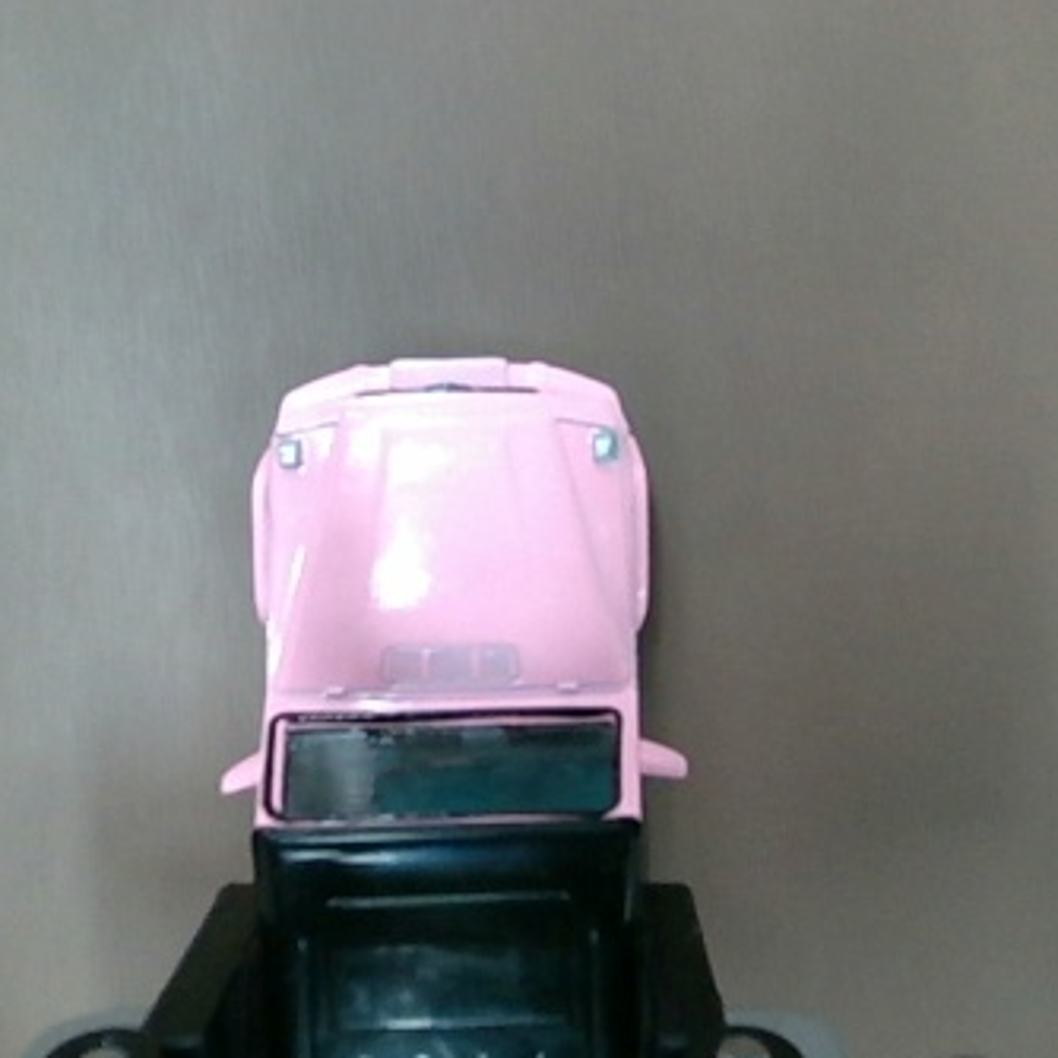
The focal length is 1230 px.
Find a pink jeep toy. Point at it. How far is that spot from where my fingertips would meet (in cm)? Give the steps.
Where the fingertips would meet: at (452, 946), depth: about 16.4 cm
Pink jeep toy: at (445, 502), depth: about 14.8 cm
Ahead = object depth - fingertip depth = 14.8 - 16.4 = -1.6 cm
Right of the fingertips: about 0.0 cm
Down from the fingertips: about -6.0 cm
Straight-line distance = sqrt(ahead^2 + right^2 + down^2) = sqrt((-1.6)^2 + 0.0^2 + (-6.0)^2) = 6.2 cm
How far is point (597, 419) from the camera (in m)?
0.15
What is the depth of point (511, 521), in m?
0.15
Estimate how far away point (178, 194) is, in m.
0.19
